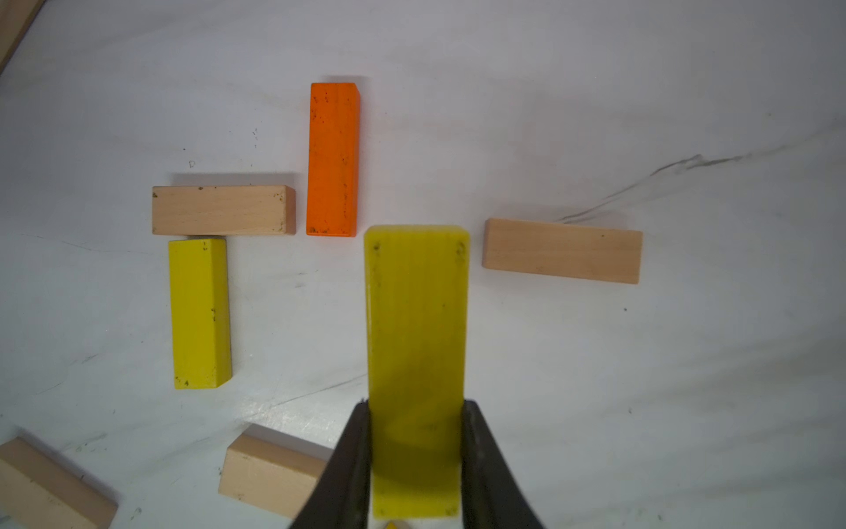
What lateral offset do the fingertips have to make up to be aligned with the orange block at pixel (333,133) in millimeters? left 51 mm
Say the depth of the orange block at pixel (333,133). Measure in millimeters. about 182 mm
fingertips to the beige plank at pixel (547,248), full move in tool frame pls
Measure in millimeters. right 78 mm, up 13 mm and forward 96 mm
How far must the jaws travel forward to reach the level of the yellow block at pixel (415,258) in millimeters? about 7 mm
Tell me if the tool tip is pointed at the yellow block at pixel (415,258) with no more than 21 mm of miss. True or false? false
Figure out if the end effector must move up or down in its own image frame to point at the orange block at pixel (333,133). up
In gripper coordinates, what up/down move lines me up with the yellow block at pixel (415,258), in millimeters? up 52 mm
